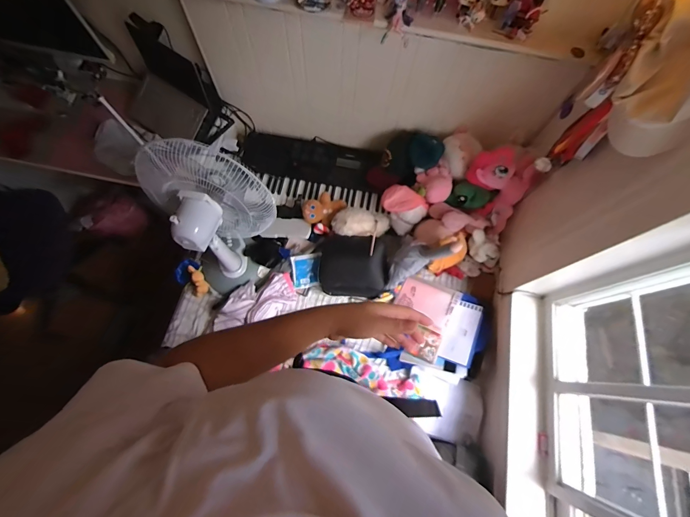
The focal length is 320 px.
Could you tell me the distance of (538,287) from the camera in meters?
1.05

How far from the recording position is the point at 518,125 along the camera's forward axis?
1118 millimetres

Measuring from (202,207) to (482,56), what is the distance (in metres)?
0.96

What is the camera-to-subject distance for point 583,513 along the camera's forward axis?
0.92 meters

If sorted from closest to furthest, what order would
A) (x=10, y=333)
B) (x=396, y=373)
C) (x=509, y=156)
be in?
(x=509, y=156) → (x=396, y=373) → (x=10, y=333)

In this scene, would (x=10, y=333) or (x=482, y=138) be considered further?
(x=10, y=333)

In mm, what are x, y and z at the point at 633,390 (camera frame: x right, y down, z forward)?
(718, 330, 789)

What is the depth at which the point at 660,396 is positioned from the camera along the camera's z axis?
2.384 feet

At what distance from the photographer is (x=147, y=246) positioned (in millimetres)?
1844

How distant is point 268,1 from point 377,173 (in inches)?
26.08

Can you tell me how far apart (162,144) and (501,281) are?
128.6 centimetres

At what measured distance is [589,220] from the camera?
0.82 metres

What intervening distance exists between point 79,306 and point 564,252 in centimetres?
217.9

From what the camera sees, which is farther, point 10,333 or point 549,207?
point 10,333

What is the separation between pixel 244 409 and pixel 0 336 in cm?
171.6

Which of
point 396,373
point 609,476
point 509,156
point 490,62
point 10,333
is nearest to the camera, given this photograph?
point 490,62

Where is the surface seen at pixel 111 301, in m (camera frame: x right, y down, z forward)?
(-1.298, 0.238, 1.764)

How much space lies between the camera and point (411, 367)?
1.20 m

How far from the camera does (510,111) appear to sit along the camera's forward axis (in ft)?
3.60

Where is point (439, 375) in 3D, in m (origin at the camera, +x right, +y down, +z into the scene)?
(0.351, 0.431, 1.171)

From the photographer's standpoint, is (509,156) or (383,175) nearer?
(509,156)

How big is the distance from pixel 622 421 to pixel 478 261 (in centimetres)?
75.1

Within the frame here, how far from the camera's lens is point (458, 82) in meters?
1.07
